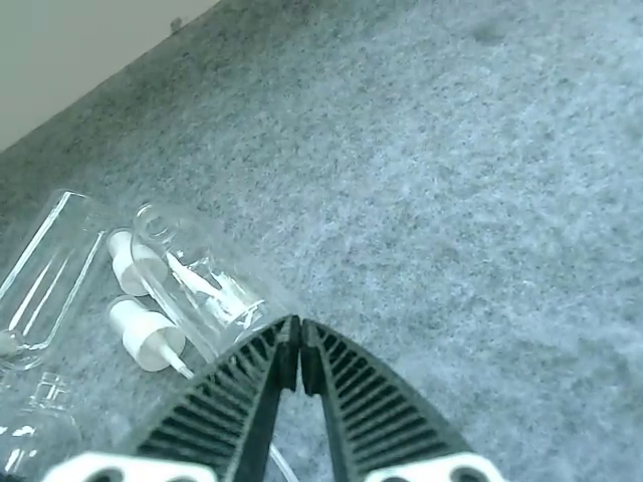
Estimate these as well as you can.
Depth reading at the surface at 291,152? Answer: Roughly 0.253 m.
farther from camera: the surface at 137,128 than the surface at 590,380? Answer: Yep.
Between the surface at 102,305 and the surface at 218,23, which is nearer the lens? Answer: The surface at 102,305.
